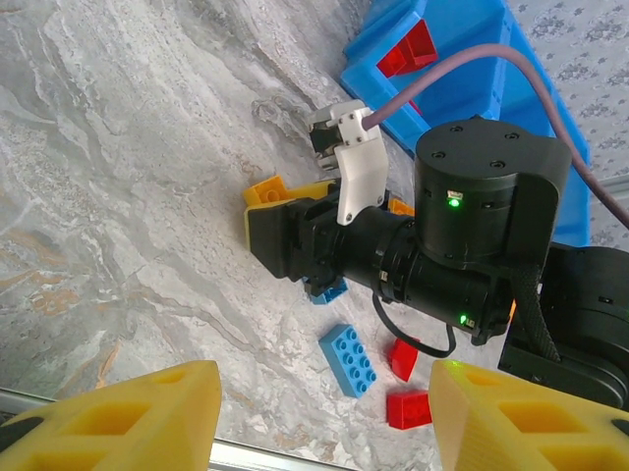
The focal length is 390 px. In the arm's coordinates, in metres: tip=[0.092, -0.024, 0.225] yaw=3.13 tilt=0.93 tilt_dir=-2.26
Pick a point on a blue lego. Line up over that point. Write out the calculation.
Blue lego: at (344, 350)
Spot straight below the gripper: (115, 343)
Offset right in the image ≈ 0.191 m
Offset up in the image ≈ -0.011 m
Image right, in the arm's axes = (cos(yaw), sin(yaw)) = (cos(3.13), sin(3.13)) = (-1.000, 0.012)
Image up, in the arm's axes = (-sin(yaw), cos(yaw)) = (-0.012, -1.000)
Move = offset right × image right + offset up × image up = 0.191 × (-1.000, 0.012) + (-0.011) × (-0.012, -1.000) = (-0.191, 0.013) m
New position = tip + move = (0.092, -0.024) + (-0.191, 0.013) = (-0.099, -0.011) m
Length of the move = √((-0.191)² + 0.013²) = 0.191 m
Lined up already (within 0.02 m)? 0.191 ≥ 0.02, so no
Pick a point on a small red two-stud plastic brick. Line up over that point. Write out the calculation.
Small red two-stud plastic brick: at (407, 407)
Spot straight below the gripper: (115, 343)
Offset right in the image ≈ 0.285 m
Offset up in the image ≈ -0.073 m
Image right, in the arm's axes = (cos(yaw), sin(yaw)) = (cos(3.13), sin(3.13)) = (-1.000, 0.012)
Image up, in the arm's axes = (-sin(yaw), cos(yaw)) = (-0.012, -1.000)
Move = offset right × image right + offset up × image up = 0.285 × (-1.000, 0.012) + (-0.073) × (-0.012, -1.000) = (-0.284, 0.076) m
New position = tip + move = (0.092, -0.024) + (-0.284, 0.076) = (-0.192, 0.052) m
Length of the move = √((-0.284)² + 0.076²) = 0.294 m
Lined up already (within 0.02 m)? 0.294 ≥ 0.02, so no
